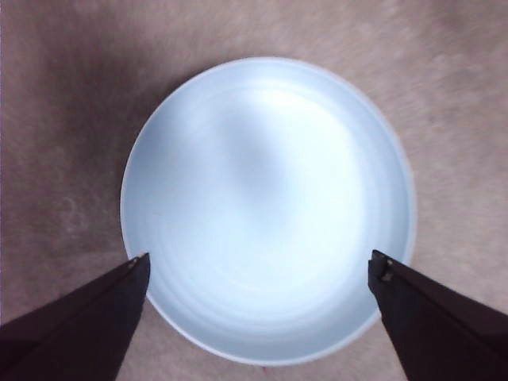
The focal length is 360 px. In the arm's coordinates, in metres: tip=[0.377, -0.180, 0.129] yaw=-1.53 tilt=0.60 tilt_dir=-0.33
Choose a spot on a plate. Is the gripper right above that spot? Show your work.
Plate: at (267, 176)
Spot straight below the gripper: (218, 264)
Offset right in the picture: about 0.035 m
Offset up in the picture: about 0.062 m
Picture right, in the arm's axes = (cos(yaw), sin(yaw)) = (cos(-1.53), sin(-1.53)) = (0.041, -0.999)
Picture up, in the arm's axes = (-sin(yaw), cos(yaw)) = (0.999, 0.041)
Move = offset right * picture right + offset up * picture up = 0.035 * (0.041, -0.999) + 0.062 * (0.999, 0.041) = (0.063, -0.032) m
Target = tip + move = (0.377, -0.180) + (0.063, -0.032) = (0.440, -0.212) m
Length of the move = sqrt(0.063^2 + (-0.032)^2) = 0.071 m
Lined up (within 0.02 m)? 0.071 >= 0.02, so no
